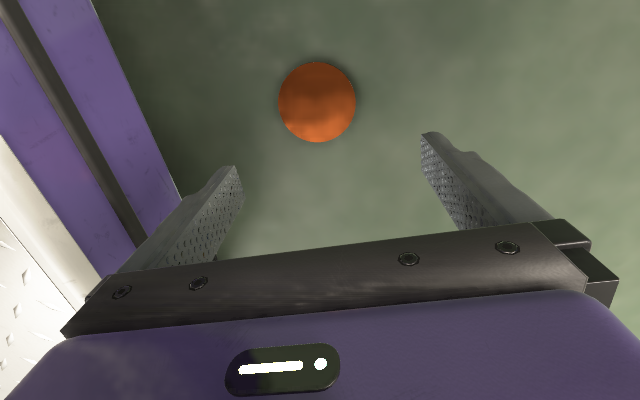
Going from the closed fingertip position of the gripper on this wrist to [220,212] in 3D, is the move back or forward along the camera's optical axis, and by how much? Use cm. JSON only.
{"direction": "back", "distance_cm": 2.7}

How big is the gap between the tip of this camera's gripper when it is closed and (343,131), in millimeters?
151

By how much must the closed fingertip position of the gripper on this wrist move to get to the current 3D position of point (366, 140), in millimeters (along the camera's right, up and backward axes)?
(47, 47, -152)

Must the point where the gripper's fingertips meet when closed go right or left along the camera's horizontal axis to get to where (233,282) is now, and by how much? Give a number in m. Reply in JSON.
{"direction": "left", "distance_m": 0.025}

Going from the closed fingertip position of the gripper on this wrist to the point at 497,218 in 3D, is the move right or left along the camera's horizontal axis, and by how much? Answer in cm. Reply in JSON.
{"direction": "right", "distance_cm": 4.9}

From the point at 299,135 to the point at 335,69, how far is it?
7.6cm

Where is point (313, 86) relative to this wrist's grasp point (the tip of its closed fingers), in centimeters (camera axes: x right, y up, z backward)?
(-1.1, 9.4, -11.9)

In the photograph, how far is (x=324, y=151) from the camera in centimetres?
34.5

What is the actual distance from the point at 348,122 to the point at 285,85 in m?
0.074

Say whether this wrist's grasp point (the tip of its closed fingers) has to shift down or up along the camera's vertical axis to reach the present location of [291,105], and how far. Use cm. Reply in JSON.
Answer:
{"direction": "up", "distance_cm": 7.8}

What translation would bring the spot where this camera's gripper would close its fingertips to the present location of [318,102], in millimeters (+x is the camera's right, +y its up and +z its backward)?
(-6, 81, -127)

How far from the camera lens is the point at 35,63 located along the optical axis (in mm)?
188

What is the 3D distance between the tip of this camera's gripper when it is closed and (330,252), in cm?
11.4

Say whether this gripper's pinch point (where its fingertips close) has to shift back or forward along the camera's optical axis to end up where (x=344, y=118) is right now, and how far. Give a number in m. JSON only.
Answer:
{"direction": "forward", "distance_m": 0.133}

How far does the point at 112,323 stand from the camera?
6.7 centimetres

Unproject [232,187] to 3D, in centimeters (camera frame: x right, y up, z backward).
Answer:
(-5.1, 0.7, -17.6)

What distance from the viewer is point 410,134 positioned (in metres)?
0.331

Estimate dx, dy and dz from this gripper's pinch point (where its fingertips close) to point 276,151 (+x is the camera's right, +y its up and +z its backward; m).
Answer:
(-0.054, 0.036, -0.163)

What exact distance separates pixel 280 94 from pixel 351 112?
0.075m

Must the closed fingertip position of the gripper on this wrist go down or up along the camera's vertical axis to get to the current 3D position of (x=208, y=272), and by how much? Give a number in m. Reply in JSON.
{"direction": "down", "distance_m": 0.038}
